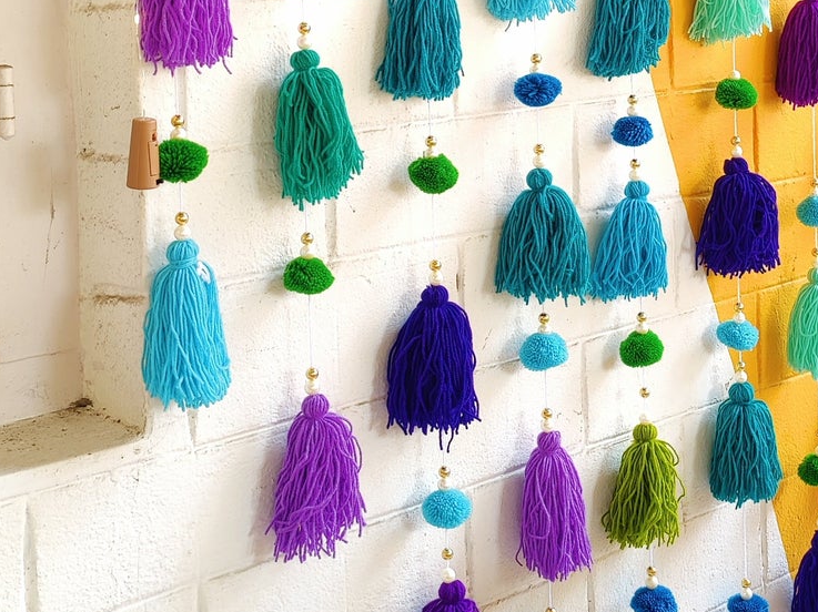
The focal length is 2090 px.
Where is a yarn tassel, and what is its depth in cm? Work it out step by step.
Position in the image: (185, 332)
Endpoints: (181, 216), (187, 406)
Span in pixels = √((187 - 181)² + (406 - 216)²) = 190 px
Actual span ≈ 12.1 cm
Distance from the camera = focal length × actual span / span in pixels = 2090 × 12.1 / 190 = 133.1 cm
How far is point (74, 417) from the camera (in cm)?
138.9
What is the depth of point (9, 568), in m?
1.289
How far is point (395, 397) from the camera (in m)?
1.456
